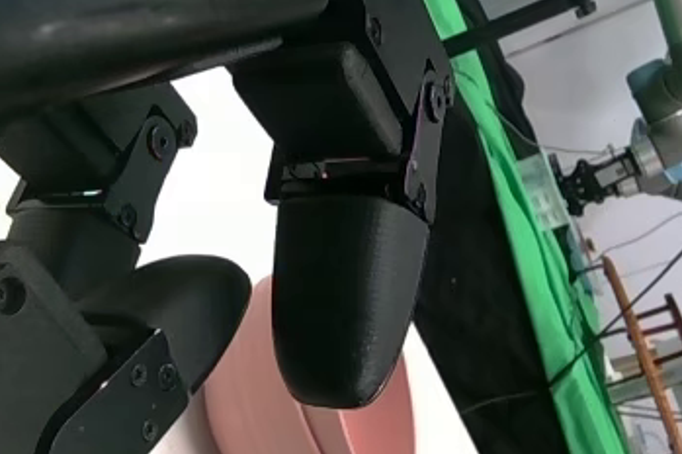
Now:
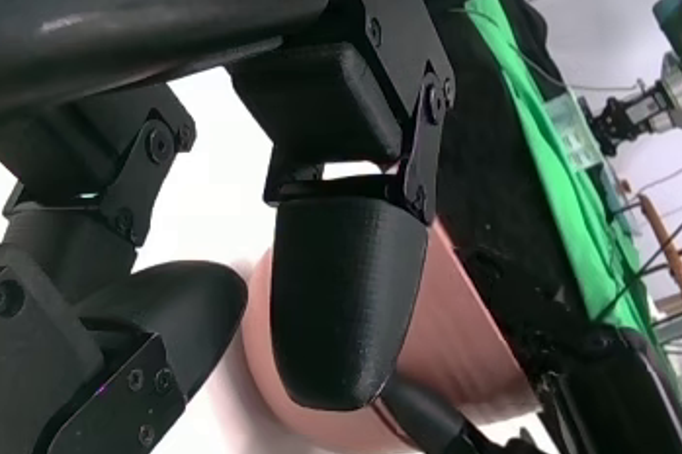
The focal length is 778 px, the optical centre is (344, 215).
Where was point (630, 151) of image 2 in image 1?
[596, 213]
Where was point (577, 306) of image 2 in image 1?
[536, 365]
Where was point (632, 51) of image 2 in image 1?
[604, 116]
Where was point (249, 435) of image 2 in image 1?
out of view
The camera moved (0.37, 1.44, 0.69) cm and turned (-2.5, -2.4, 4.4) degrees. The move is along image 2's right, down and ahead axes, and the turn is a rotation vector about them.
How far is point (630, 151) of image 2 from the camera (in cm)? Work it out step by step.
In image 1: (596, 213)
Lens distortion: small
Without the rotation = (596, 213) rotated by (2.5, 2.4, -4.4) degrees = (631, 158)
Parallax in y = 158 - 151 = 7 px, too small to triangulate
Depth by eye ≈ 224.0 cm
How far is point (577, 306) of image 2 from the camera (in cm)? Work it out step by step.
In image 1: (536, 365)
Lens distortion: small
Without the rotation = (536, 365) rotated by (2.5, 2.4, -4.4) degrees = (579, 315)
Parallax in y = 315 - 306 = 9 px, too small to triangulate
Depth by eye ≈ 107.2 cm
